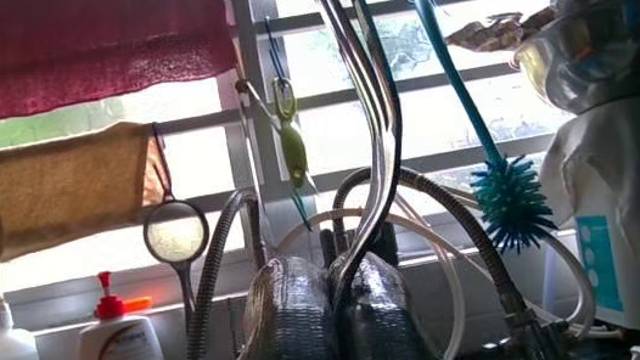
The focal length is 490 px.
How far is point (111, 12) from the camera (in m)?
0.580
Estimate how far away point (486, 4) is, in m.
0.607
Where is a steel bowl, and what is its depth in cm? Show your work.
Location: (606, 52)
Edges: (590, 6), (622, 97)
Span in the image = √((622 - 590)² + (97 - 6)²) = 96 px
Actual span ≈ 9.2 cm
Distance = focal length · actual span / span in the image = 490 · 9.2 / 96 = 47.0 cm
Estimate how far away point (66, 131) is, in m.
0.617
